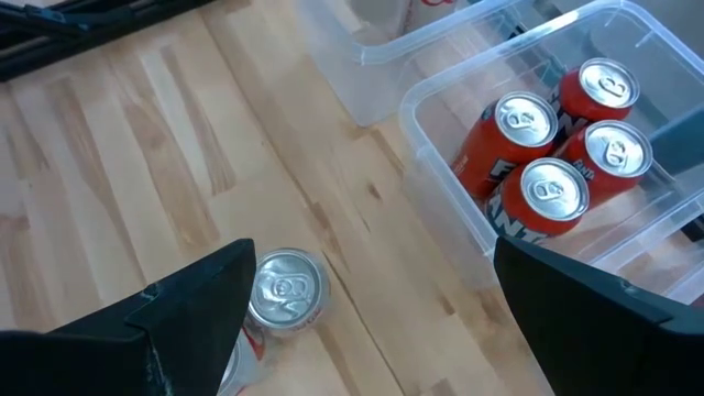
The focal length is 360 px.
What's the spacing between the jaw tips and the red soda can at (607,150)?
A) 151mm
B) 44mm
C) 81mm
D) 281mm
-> D
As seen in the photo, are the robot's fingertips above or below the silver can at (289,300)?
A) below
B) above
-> B
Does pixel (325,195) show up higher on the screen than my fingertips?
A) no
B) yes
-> B
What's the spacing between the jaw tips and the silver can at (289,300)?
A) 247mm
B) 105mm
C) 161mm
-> C
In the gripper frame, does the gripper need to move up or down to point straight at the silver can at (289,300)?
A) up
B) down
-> B
